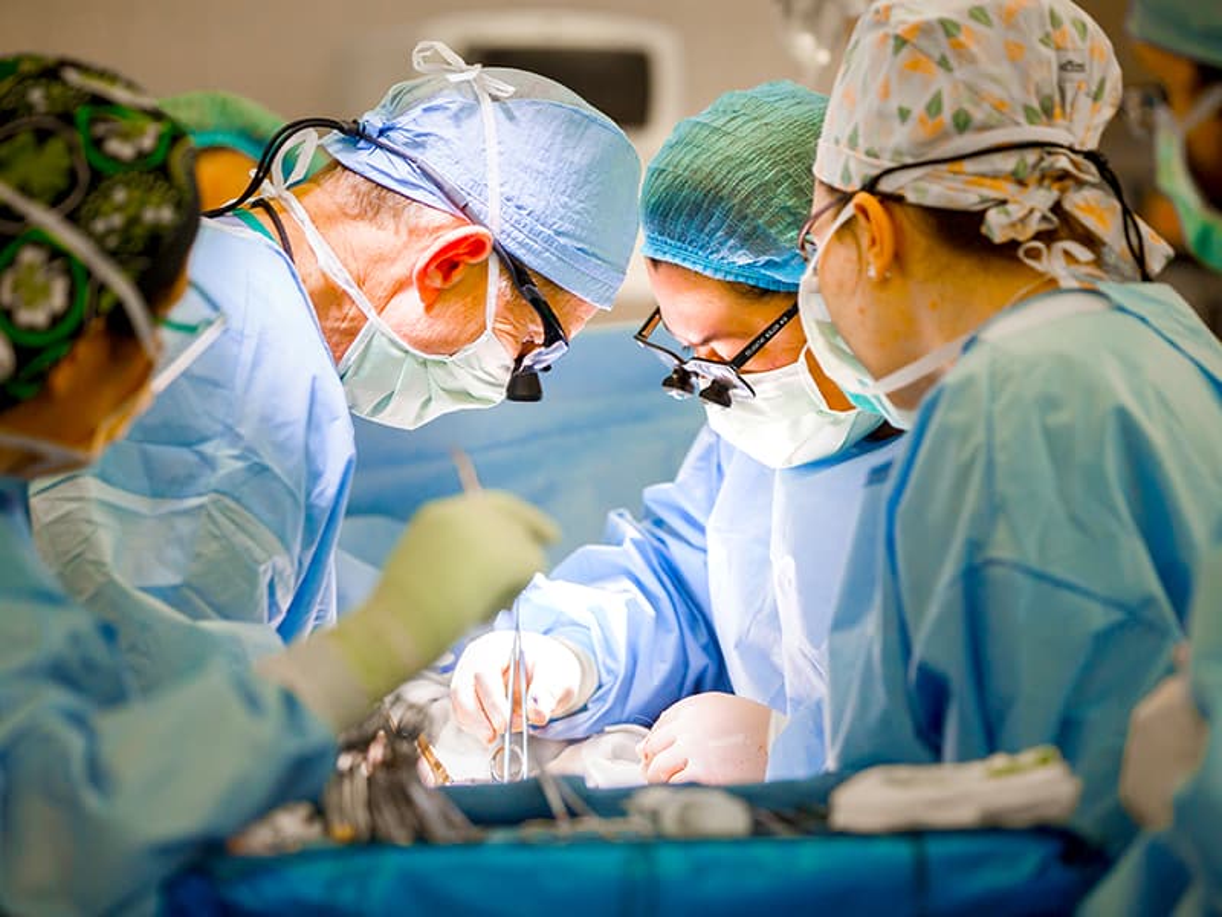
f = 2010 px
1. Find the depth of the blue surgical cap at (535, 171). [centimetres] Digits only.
141.9
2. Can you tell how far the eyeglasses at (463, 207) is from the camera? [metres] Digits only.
1.413
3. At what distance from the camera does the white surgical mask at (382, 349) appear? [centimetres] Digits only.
141.2
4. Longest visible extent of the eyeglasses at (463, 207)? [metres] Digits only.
0.262
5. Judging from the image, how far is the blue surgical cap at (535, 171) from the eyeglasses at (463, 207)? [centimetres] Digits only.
5.7
